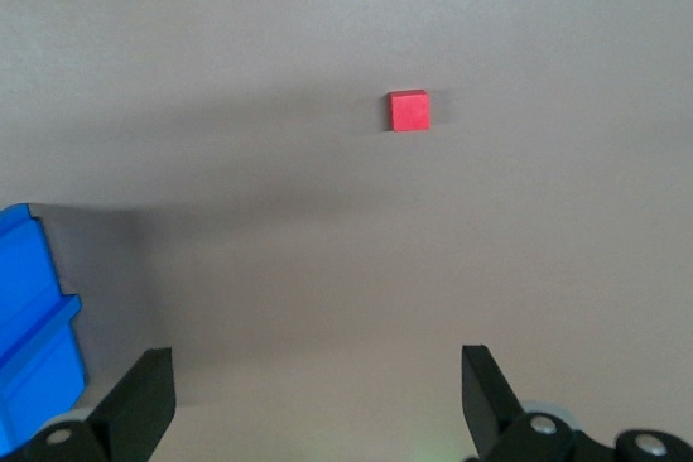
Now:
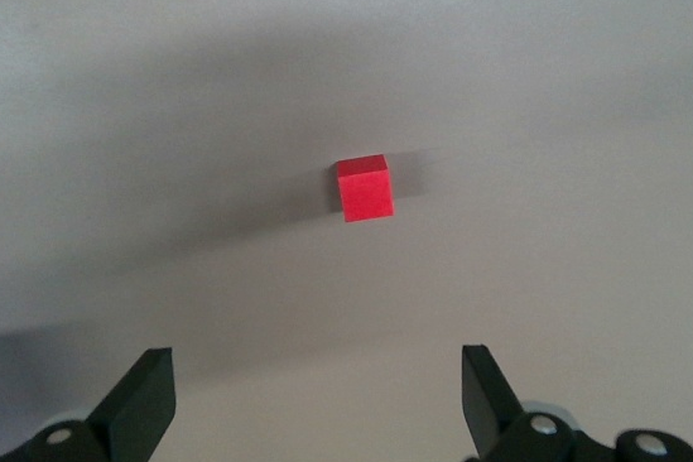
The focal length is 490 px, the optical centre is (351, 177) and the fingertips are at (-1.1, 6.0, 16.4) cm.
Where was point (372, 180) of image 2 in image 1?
[416, 100]
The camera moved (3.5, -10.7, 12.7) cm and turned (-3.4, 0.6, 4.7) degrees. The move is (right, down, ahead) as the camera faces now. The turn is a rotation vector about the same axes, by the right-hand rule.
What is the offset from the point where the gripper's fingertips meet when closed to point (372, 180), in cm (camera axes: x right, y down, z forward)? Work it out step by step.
Same point in image 1: (416, 100)
Lens distortion: small
With the camera's turn undone = (416, 100) rotated by (3.4, -0.6, -4.7) degrees = (404, 65)
Shift in y = 65 - 180 = -115 px
Pixels from centre = 65 - 177 = -112 px
Depth = (focal length * move down - pixels from centre * move ahead) / shift = (490 * (-10.7) - (-112) * 12.7) / (-115) = (-5243 - (-1422.4)) / (-115) = -3820.6 / (-115) = 33.2 cm
Right of the camera = (x - centre x) * depth / focal length = (372 - 351) * 33.2 / 490 = 1.4 cm
Down from the camera = (y - centre y) * depth / focal length = (180 - 177) * 33.2 / 490 = 0.2 cm
Offset = (right, down, depth) - fingertips = (1.4, 0.2, 33.2) - (-1.1, 6.0, 16.4) = (2.5, -5.8, 16.8) cm
If I closed now, would that point be between the fingertips? no
